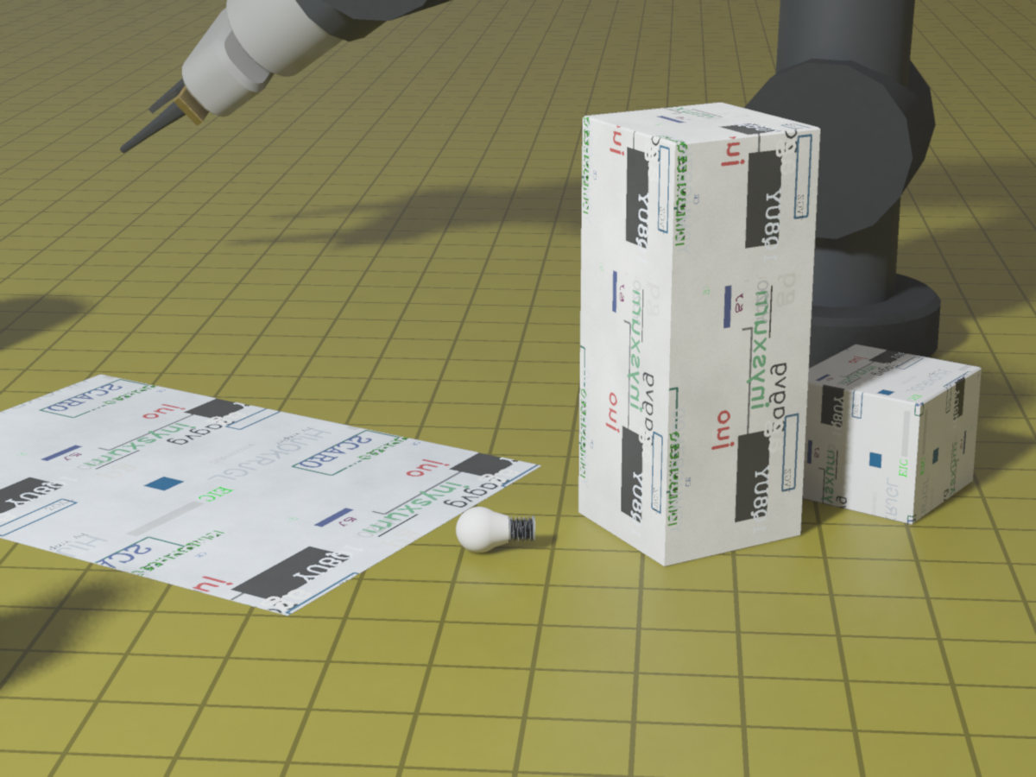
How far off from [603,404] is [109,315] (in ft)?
1.560

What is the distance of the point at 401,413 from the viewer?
41.69 inches

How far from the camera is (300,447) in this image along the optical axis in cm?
100.5

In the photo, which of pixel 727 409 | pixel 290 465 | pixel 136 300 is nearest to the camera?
pixel 727 409

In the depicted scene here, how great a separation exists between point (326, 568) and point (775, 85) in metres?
0.413

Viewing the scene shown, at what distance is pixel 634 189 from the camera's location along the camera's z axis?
83.1 cm

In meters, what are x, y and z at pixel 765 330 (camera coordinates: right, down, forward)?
(0.109, -0.026, 0.848)

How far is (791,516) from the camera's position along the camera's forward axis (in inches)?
34.83

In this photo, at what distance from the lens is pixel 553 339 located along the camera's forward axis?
1.193 meters

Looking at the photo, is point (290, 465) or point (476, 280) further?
point (476, 280)

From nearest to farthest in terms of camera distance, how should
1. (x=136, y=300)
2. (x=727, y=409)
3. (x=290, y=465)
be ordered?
1. (x=727, y=409)
2. (x=290, y=465)
3. (x=136, y=300)

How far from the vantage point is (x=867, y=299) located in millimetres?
1137

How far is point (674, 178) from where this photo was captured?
80.2 cm

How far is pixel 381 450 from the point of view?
1.001 m

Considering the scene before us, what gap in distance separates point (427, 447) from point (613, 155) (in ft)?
0.749

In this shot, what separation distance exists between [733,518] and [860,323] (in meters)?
0.279

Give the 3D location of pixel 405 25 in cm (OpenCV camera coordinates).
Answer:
(-15.2, -48.9, 260.3)

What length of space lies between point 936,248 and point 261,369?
545mm

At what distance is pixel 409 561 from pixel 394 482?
0.100m

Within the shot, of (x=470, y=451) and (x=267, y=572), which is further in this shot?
(x=470, y=451)

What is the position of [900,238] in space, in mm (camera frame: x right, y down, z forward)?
(286, -112, 1444)

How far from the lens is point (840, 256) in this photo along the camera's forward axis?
112.5cm

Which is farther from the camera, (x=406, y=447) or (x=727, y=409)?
(x=406, y=447)
